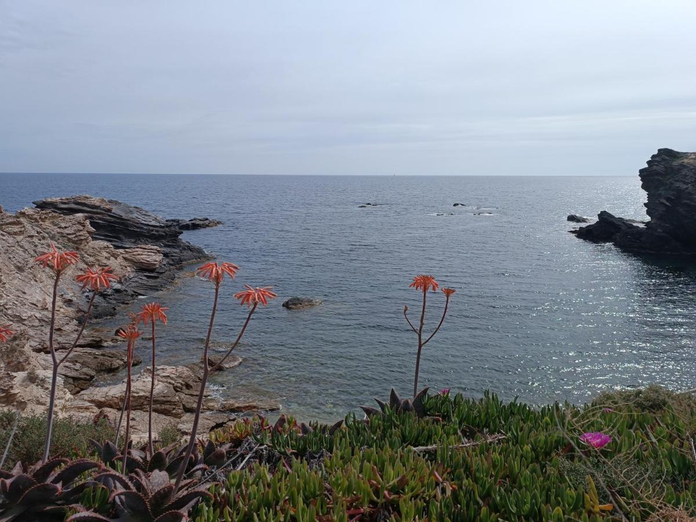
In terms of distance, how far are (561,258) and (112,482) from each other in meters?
51.8

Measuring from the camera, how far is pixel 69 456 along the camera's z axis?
22.7ft

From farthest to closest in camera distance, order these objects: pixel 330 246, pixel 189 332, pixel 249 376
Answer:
1. pixel 330 246
2. pixel 189 332
3. pixel 249 376

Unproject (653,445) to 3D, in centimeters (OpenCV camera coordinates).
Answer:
(341, 206, 553)

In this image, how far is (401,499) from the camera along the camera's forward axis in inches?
166

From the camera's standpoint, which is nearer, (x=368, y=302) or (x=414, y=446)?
(x=414, y=446)

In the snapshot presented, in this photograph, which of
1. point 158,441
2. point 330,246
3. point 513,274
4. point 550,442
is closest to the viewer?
point 550,442

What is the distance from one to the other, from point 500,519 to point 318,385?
672 inches

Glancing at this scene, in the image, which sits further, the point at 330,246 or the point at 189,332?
the point at 330,246

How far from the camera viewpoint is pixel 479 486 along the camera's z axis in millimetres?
4508

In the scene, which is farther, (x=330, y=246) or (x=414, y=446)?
(x=330, y=246)

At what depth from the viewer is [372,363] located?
23.1m

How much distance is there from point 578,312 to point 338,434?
30.0m

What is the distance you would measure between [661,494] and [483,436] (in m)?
2.17

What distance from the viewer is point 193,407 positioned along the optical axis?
17.7 meters

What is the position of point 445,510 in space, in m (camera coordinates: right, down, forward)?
(0.80, 2.04, 4.07)

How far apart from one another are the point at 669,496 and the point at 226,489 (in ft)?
12.5

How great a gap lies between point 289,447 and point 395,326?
23086mm

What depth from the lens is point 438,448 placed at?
5.30 metres

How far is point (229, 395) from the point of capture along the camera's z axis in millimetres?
19406

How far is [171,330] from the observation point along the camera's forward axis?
2745 centimetres

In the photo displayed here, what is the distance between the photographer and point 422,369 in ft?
74.0

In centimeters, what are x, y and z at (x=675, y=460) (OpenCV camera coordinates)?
(326, 198, 495)
